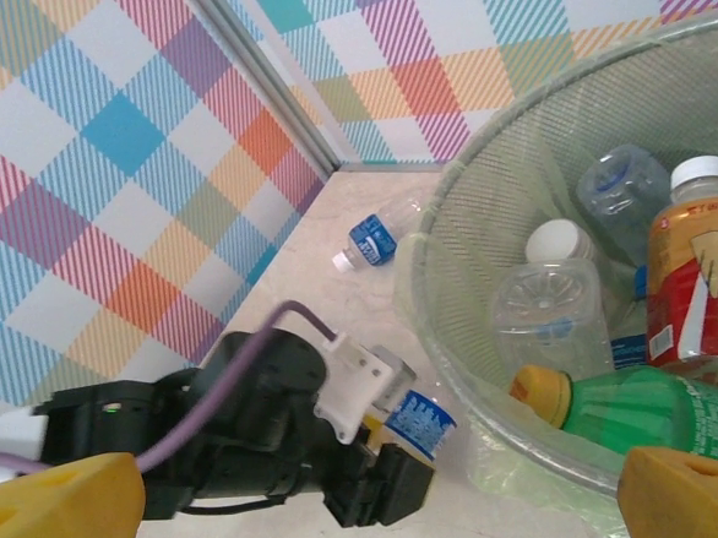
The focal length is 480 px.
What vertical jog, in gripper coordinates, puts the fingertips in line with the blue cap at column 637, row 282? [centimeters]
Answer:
down 6.3 cm
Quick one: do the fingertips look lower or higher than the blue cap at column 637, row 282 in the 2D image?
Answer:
lower
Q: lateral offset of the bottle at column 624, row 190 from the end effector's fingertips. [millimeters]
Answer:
right 154 mm
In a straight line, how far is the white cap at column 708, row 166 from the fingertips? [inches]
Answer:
11.2 in
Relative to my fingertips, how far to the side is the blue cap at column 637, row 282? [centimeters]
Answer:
right 17.9 cm
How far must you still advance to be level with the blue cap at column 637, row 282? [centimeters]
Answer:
22.9 cm
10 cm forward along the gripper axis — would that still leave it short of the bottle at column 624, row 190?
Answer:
yes
